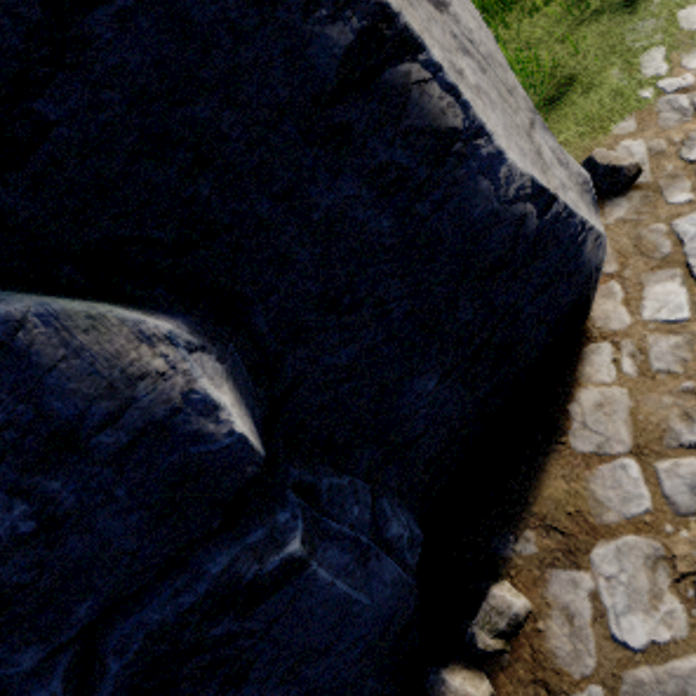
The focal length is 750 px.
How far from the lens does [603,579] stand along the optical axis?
3101mm

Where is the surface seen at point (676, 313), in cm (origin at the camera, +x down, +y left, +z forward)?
(-16, -156, 359)

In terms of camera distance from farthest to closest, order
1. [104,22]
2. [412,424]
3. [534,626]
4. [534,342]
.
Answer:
[534,342] → [534,626] → [412,424] → [104,22]

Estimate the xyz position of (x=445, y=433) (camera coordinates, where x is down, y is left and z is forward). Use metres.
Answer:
(0.36, -0.40, 3.13)

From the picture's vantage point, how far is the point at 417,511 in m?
3.20

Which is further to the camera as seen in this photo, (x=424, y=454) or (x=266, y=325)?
(x=424, y=454)

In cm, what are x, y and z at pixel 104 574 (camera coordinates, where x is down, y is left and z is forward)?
(60, 65, 199)

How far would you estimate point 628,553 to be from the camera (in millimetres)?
3109

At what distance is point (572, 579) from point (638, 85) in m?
3.11

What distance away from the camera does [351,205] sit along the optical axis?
2251 mm

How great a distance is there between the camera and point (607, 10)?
5.38m

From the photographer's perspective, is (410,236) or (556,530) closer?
(410,236)

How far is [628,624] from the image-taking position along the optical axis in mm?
2986

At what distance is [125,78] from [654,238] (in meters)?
2.97

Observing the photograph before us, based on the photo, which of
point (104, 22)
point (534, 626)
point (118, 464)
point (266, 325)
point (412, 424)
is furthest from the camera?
point (534, 626)

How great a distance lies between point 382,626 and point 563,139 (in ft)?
10.2

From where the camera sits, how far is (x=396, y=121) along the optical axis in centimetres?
224

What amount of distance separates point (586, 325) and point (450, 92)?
1.79 meters

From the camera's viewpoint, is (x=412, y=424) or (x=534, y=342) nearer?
(x=412, y=424)

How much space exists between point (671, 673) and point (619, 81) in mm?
3514

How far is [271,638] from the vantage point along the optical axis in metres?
2.43

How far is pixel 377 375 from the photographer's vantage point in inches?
104

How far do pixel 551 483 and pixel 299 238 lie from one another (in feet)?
5.96
